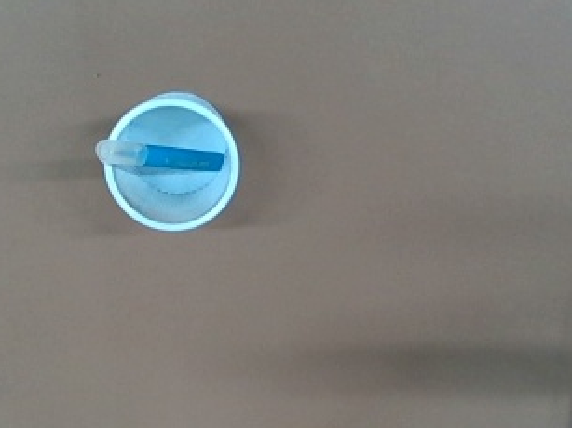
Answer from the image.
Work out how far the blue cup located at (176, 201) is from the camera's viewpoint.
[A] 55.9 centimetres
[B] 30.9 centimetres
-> [A] 55.9 centimetres
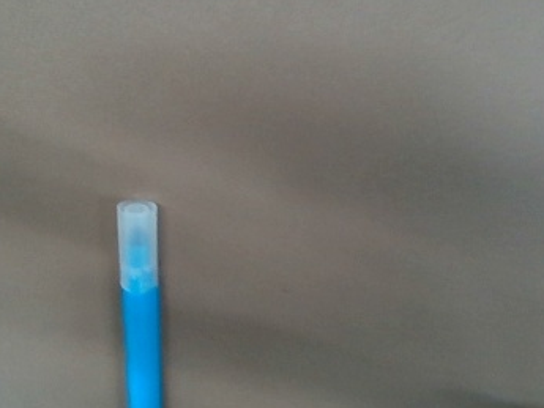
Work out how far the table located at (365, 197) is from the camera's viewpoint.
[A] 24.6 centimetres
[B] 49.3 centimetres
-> [A] 24.6 centimetres
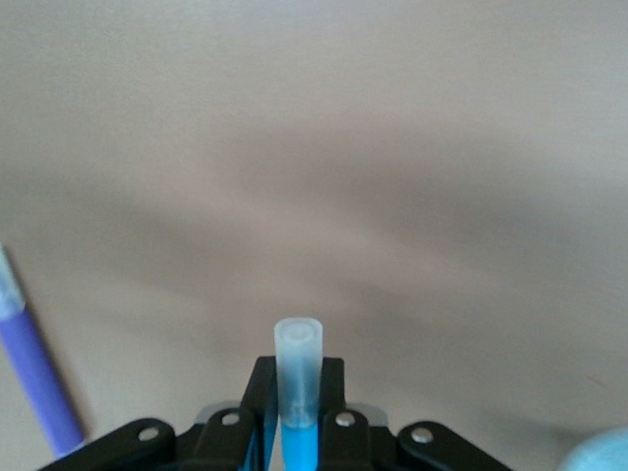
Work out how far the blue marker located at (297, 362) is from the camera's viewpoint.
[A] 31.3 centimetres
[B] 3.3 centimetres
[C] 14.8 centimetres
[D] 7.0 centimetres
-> [C] 14.8 centimetres
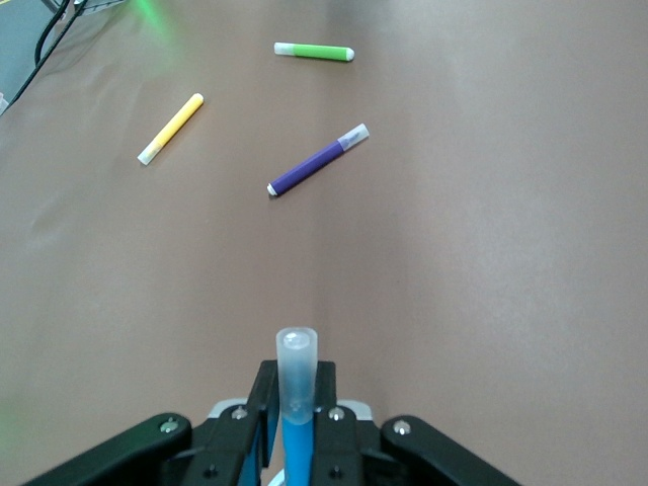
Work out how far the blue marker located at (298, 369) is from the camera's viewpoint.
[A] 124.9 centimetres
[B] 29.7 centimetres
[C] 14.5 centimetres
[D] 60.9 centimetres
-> [C] 14.5 centimetres
